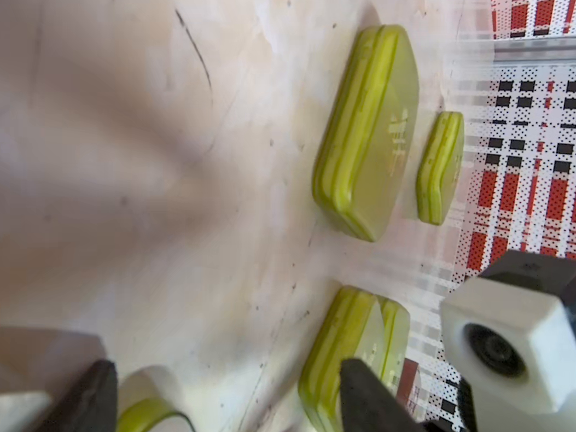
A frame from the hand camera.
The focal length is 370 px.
**In terms of distance to the camera, which is greater: point (x=384, y=336) or point (x=51, y=402)?**
point (x=384, y=336)

**Estimate depth: point (x=202, y=165).**
about 11.2 cm

**How much more remote from the camera is point (x=247, y=230) than point (x=80, y=44)?**
about 7.0 cm

**Quick one: depth of point (x=176, y=98)?**
about 9.7 cm

**Report the point-to-point distance between point (x=51, y=402) and point (x=202, y=165).**
about 6.9 cm

**What's the z-distance of point (x=54, y=385) from the camera?**
about 8.3 cm

